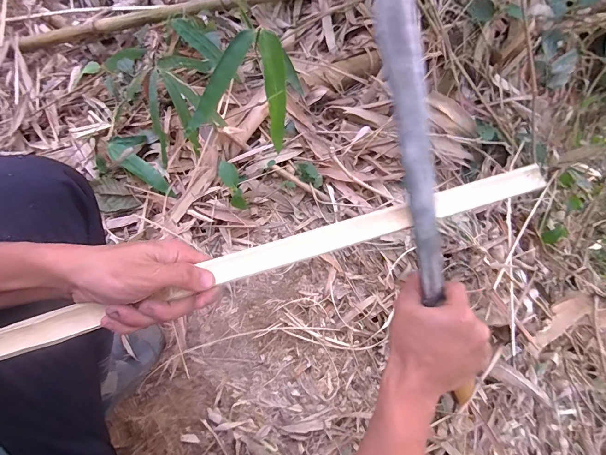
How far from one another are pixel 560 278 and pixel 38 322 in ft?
5.095

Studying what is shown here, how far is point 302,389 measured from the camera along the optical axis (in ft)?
2.308

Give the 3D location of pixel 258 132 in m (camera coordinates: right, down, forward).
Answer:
(-0.119, -0.253, 0.913)

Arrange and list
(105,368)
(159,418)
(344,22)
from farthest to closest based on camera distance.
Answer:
(344,22) → (159,418) → (105,368)

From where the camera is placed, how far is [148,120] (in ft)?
2.881

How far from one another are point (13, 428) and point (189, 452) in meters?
0.328

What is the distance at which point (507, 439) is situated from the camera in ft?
2.850

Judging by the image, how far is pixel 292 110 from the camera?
95.7 cm

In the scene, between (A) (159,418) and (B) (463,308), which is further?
(A) (159,418)

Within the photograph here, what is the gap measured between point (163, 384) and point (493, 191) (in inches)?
25.87

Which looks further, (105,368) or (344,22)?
(344,22)

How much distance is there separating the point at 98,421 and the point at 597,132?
2749mm

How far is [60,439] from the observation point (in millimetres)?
405

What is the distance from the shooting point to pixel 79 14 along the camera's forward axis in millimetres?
1078

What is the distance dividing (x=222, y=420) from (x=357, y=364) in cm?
30.2

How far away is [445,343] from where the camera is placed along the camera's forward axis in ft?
1.049

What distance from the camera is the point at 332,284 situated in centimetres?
80.8

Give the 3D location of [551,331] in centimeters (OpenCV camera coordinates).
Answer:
(69.7, 29.1, 96.6)

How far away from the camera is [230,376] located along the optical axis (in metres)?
0.677

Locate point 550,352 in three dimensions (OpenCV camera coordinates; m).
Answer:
(0.794, 0.401, 1.106)

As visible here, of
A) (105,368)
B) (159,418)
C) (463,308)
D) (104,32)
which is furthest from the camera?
(104,32)

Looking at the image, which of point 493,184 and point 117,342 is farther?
point 117,342

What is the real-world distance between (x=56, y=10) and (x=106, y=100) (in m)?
0.459
